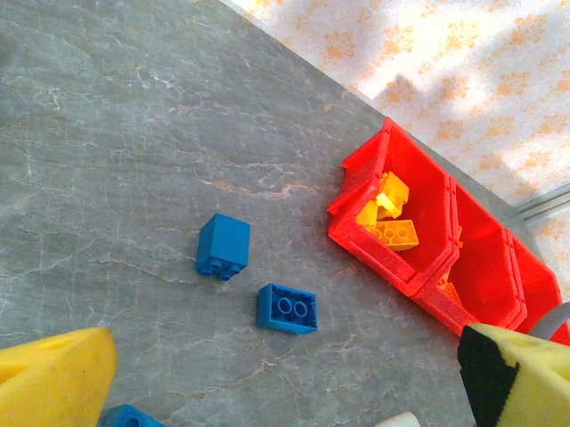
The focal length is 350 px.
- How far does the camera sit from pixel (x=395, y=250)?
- 0.418 m
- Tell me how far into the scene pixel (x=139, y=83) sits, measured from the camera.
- 0.337 m
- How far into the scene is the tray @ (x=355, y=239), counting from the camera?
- 0.356 m
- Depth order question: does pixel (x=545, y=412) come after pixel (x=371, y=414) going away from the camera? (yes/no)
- no
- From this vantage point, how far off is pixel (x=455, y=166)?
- 0.709 m
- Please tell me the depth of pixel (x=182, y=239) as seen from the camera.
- 0.287 m
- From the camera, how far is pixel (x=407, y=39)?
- 0.550 m
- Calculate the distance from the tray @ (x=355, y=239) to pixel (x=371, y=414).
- 0.161 m
